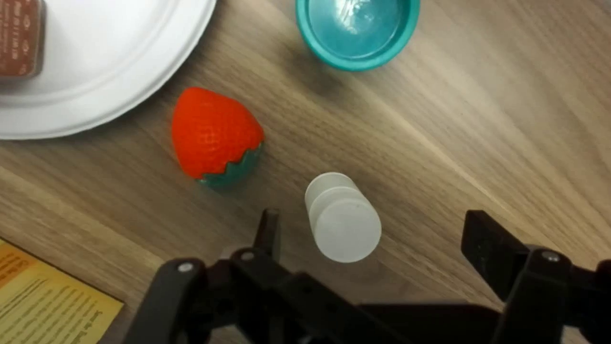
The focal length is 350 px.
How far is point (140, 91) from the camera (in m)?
0.18
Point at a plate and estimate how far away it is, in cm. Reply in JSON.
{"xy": [105, 56], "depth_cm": 18.5}
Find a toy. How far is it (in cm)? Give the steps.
Pixel: (214, 133)
Edge pixels: (171, 123), (258, 157)
Apparent size = √((258 - 171)² + (157 - 123)²) = 93 px
Real size ≈ 4.5 cm
Distance from the camera = focal length · real size / apparent size = 350 · 4.5 / 93 = 16.9 cm
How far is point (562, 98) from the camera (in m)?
0.21
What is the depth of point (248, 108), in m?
0.20
